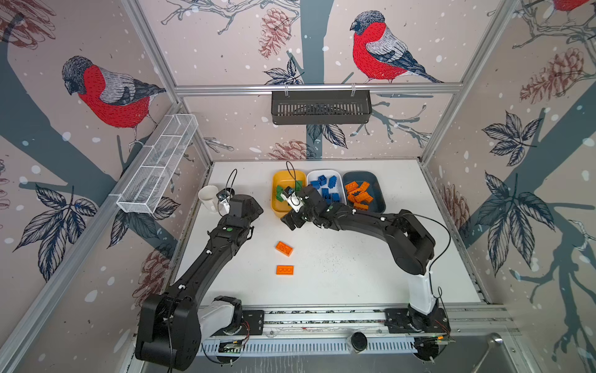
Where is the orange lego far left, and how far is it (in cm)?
(282, 247), 90.7 cm
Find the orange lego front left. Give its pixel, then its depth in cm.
(281, 269), 85.4 cm
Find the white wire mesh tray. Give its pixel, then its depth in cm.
(173, 136), 89.4 cm
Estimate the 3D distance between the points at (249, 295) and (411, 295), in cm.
53.8
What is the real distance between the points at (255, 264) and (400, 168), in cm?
87.0
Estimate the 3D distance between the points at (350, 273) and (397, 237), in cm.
41.5
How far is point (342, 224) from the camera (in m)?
0.651
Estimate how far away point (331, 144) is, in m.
1.209
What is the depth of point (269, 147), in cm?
121.7
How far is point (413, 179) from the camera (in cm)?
115.2
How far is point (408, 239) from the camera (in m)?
0.560
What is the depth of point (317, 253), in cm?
90.3
